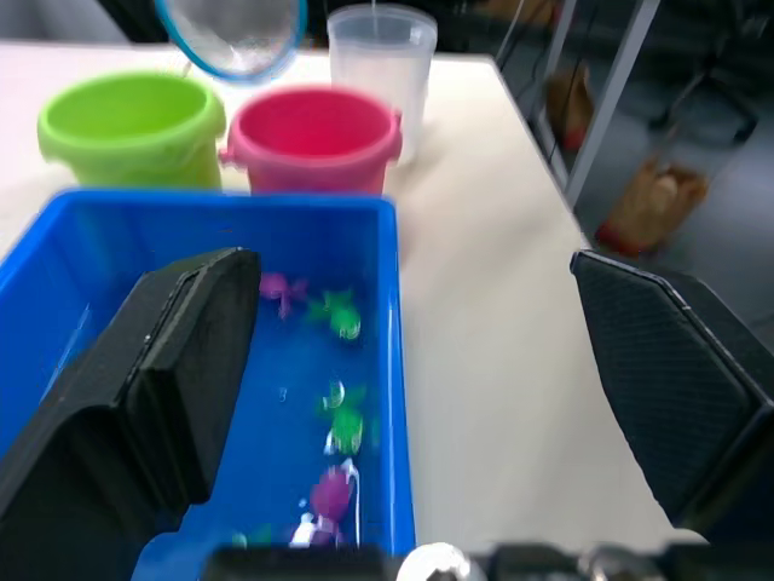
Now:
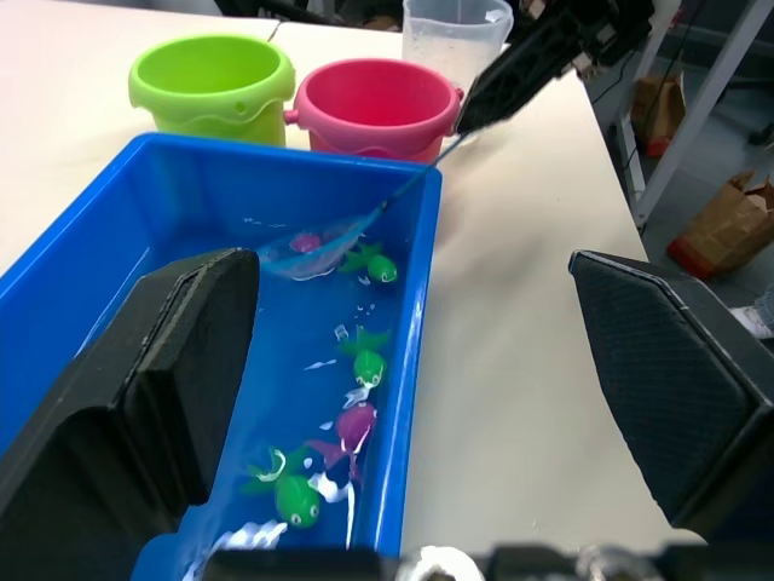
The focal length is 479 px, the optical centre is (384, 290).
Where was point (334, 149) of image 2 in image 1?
[276, 187]
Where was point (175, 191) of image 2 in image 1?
[107, 248]
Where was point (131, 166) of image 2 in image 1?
[53, 229]
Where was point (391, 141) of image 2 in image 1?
[335, 172]
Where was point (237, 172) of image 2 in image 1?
[175, 221]
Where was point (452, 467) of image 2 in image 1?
[447, 505]
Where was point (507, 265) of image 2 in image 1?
[465, 282]
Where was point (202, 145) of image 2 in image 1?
[132, 197]
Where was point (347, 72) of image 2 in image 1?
[278, 103]
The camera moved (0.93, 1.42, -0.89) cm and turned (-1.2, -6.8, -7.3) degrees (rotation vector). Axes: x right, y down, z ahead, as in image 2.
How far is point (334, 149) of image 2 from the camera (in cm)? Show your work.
In image 1: (276, 187)
Lens distortion: small
With the camera's turn undone = (276, 187) rotated by (1.2, 6.8, 7.3) degrees = (348, 169)
Shift in y = 169 - 149 = 20 px
Pixels from centre = 169 - 290 = -121 px
Depth = (focal length * move down - pixels from centre * move ahead) / shift = (479 * 1.42 - (-121) * (-0.89)) / 20 = (680.18 - 107.69) / 20 = 572.49 / 20 = 28.6 cm
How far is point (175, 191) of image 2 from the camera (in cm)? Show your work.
In image 1: (107, 248)
Lens distortion: small
With the camera's turn undone = (107, 248) rotated by (1.2, 6.8, 7.3) degrees = (185, 211)
Shift in y = 211 - 191 = 20 px
Pixels from centre = 211 - 290 = -79 px
Depth = (focal length * move down - pixels from centre * move ahead) / shift = (479 * 1.42 - (-79) * (-0.89)) / 20 = (680.18 - 70.31) / 20 = 609.87 / 20 = 30.5 cm
